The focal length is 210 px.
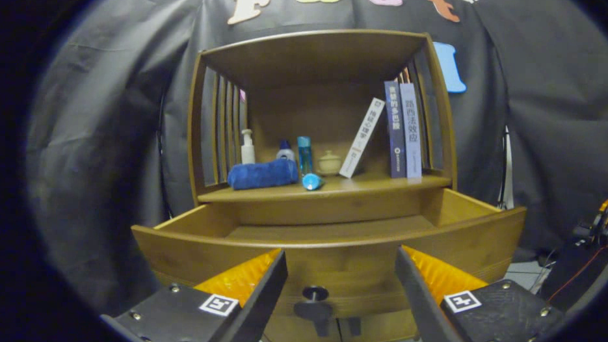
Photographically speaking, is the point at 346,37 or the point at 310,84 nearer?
the point at 346,37

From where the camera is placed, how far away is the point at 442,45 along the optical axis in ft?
2.25

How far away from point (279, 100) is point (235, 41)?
1.420ft

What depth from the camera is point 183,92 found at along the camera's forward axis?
2.377 feet

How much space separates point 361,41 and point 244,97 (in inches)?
18.57

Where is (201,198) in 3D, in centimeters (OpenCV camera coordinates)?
(-22.2, 6.6, 41.7)

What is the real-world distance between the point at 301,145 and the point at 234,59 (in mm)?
356

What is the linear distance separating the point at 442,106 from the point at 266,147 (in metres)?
0.57

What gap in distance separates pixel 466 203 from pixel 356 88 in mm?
602

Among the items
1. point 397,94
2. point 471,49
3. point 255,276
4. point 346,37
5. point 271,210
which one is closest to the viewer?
point 255,276

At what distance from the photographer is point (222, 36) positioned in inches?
29.58

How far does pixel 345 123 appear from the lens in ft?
2.35

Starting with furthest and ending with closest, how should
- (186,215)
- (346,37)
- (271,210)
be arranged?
(271,210)
(346,37)
(186,215)

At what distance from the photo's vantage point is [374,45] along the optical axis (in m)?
0.42

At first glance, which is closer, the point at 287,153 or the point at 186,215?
the point at 186,215

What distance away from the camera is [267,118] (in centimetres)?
74.3

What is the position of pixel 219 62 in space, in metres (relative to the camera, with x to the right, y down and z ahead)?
(-0.235, -0.317, 0.455)

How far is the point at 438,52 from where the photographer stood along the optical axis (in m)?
0.69

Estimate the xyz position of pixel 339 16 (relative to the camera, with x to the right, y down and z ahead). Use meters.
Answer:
(0.116, -0.807, 0.714)

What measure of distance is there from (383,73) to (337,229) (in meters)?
0.58

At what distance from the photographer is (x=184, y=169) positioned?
28.81 inches

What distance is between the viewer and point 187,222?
337 mm

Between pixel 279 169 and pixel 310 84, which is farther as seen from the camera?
pixel 310 84
